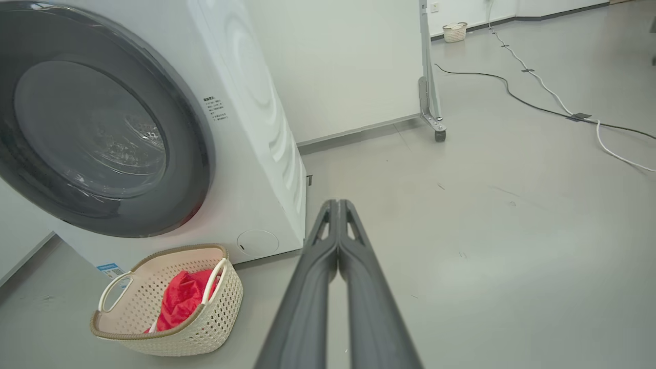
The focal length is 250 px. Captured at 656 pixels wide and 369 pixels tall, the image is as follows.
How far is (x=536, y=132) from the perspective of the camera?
0.841m

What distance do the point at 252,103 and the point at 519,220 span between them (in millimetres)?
671

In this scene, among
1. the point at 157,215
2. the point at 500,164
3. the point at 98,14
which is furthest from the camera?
the point at 500,164

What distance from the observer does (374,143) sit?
1090 mm

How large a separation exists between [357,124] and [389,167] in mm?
285

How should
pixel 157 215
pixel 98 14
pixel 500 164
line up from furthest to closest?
pixel 500 164, pixel 157 215, pixel 98 14

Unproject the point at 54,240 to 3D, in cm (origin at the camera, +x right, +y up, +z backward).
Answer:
(-130.0, -27.7, -115.6)

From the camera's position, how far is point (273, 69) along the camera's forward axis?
3.093ft

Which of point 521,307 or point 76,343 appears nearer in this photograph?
point 521,307

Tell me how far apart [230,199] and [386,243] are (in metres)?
0.388

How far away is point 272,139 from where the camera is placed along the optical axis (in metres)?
0.641

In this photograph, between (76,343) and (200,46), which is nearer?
(200,46)

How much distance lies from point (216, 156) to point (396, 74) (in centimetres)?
77.6

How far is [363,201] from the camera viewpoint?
0.796 meters

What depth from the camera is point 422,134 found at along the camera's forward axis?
103.8 centimetres

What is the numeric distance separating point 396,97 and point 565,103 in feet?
2.184

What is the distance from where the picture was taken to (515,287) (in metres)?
0.460

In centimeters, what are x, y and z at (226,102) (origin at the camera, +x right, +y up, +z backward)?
(-17.5, 14.4, -44.9)

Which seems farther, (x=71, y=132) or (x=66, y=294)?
(x=66, y=294)

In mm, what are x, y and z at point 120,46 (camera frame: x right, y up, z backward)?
(-300, 201, -358)

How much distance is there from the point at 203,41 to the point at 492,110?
1.112 meters

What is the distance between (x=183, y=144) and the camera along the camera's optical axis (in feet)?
1.473

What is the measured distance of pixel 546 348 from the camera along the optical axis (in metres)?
0.372
